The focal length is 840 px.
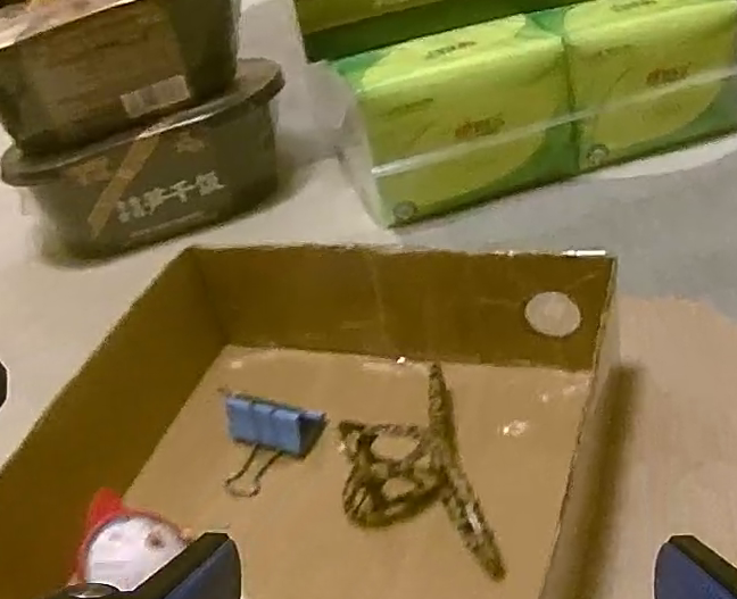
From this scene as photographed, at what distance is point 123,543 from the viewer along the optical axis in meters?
0.287

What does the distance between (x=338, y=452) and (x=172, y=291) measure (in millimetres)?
114

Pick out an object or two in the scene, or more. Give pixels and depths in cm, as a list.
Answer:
- open cardboard box [405,286]: 38.5 cm
- blue binder clip [268,425]: 37.2 cm
- leopard-print hair clip [416,468]: 34.7 cm

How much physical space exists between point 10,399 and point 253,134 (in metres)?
0.233

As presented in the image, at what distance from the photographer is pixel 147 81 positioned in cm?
52.5

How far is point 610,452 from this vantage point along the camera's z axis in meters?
0.338

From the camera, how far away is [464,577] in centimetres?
30.2

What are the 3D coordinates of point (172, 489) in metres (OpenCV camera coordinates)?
(-0.089, 0.084, 0.371)

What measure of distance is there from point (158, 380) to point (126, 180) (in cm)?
19.4

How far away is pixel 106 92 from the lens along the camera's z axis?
520 millimetres

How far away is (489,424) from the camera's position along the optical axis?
1.194 feet

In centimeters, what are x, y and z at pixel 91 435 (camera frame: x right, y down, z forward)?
(-12.1, 5.8, 35.4)

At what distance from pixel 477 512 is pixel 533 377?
0.286ft

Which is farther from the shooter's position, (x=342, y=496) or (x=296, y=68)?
(x=296, y=68)

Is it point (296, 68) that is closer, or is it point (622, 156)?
point (622, 156)

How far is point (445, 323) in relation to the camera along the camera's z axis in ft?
1.277

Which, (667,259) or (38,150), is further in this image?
(38,150)

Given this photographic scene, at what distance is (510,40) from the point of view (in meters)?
0.491
